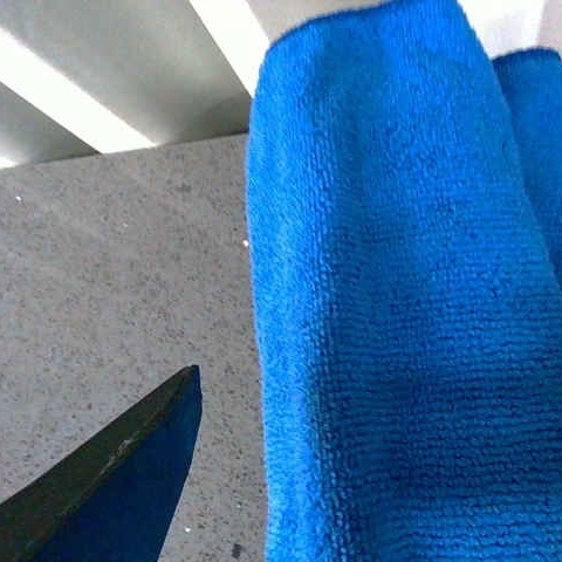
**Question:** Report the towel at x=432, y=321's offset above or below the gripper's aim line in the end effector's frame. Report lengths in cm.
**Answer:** 0.7 cm up

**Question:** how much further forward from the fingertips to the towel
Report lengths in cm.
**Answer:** 1.5 cm

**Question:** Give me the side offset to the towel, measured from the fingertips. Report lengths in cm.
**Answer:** 1.3 cm right

